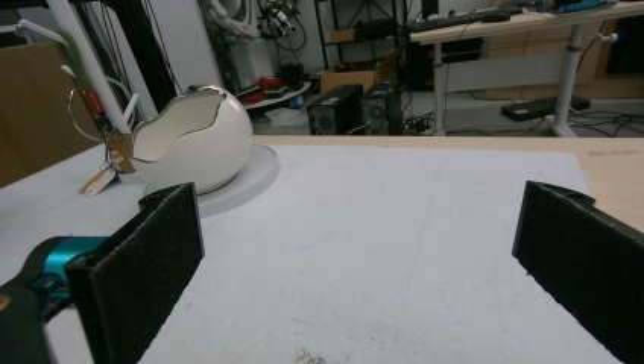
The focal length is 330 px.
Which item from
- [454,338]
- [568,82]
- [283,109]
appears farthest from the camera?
[283,109]

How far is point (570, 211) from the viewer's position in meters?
0.07

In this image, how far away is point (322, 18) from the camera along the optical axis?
3.19 m

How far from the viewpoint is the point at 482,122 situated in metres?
2.01

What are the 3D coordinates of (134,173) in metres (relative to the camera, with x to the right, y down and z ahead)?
(-0.263, -0.011, 0.460)

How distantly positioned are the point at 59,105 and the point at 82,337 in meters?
1.92

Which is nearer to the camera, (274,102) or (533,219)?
(533,219)

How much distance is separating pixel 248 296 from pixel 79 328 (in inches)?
5.04

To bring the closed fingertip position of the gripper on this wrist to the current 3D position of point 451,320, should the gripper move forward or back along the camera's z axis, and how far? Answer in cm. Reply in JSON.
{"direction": "forward", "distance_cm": 8.4}

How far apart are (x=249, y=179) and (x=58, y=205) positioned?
0.29m

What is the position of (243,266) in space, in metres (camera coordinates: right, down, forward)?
(-0.065, 0.070, 0.272)

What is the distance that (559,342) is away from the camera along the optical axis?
174 millimetres

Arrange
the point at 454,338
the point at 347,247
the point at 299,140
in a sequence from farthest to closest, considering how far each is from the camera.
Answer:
the point at 299,140 → the point at 347,247 → the point at 454,338

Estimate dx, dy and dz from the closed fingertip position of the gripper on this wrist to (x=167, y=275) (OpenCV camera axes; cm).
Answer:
(-4.3, 1.4, -3.9)

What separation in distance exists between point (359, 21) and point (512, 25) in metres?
2.15

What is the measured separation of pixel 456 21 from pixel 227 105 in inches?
49.95

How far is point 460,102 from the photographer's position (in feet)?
7.77

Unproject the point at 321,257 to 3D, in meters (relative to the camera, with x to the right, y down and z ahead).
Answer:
(-0.001, 0.061, 0.265)

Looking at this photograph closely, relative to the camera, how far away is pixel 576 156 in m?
0.35

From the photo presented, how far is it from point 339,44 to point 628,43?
204.3cm

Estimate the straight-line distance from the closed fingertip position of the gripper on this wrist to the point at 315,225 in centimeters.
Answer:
19.4

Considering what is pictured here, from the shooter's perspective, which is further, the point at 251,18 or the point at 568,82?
the point at 251,18

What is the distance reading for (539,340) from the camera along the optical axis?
17.6cm

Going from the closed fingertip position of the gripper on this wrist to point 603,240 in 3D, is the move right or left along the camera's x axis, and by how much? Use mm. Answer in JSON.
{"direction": "right", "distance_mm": 47}

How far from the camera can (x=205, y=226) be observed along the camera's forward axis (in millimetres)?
333

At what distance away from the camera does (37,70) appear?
158.2 centimetres

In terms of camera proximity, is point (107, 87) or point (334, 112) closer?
point (107, 87)
